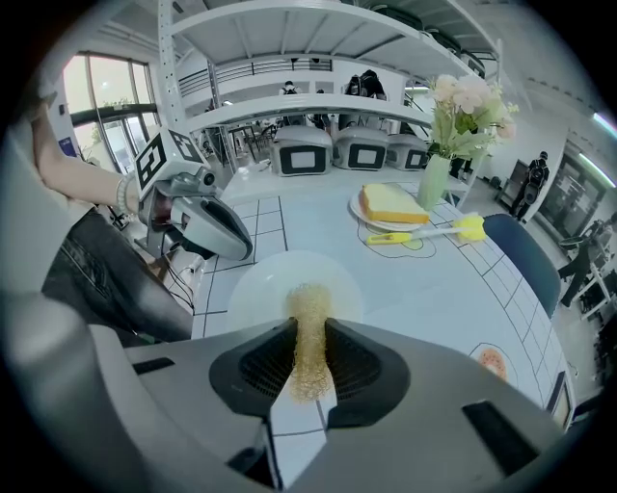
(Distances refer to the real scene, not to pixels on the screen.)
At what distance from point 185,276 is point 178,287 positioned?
4.70 inches

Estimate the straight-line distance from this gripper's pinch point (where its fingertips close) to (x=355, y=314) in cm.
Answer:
6.9

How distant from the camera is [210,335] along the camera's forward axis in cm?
13.8

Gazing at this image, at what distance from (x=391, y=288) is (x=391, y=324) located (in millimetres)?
48

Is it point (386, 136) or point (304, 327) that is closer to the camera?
point (304, 327)

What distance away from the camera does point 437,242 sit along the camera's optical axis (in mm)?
220

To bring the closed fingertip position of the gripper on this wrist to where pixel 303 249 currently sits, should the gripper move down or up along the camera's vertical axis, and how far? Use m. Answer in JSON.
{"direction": "up", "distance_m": 0.051}

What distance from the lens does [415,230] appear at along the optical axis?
226 mm

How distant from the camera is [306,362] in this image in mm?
102

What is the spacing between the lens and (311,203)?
32.2 cm

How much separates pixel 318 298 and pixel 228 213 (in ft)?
0.567

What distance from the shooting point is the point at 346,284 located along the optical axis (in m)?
0.170

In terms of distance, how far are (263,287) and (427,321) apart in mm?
206

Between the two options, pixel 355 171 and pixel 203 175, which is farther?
pixel 355 171

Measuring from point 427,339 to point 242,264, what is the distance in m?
0.264

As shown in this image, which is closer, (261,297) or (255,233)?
(261,297)

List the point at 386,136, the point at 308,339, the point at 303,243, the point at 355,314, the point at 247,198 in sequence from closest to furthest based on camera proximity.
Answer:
1. the point at 308,339
2. the point at 355,314
3. the point at 303,243
4. the point at 247,198
5. the point at 386,136

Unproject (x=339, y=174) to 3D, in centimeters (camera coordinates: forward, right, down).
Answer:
(75.3, 15.8, -41.3)

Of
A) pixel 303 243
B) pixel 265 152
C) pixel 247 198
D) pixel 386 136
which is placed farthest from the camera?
pixel 265 152

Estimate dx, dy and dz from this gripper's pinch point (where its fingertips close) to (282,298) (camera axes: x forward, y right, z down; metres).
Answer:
(0.062, -0.027, 0.006)

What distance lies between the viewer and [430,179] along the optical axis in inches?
9.49

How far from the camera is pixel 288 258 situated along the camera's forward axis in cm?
20.3

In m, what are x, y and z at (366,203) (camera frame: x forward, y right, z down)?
(0.252, 0.102, -0.083)

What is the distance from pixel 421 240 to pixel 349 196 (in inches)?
7.52

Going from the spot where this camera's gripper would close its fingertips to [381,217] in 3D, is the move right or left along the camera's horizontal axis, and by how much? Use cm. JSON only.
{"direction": "right", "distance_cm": 12.4}

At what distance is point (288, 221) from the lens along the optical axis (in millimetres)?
279

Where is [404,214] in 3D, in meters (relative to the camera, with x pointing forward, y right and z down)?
(0.217, 0.156, -0.058)
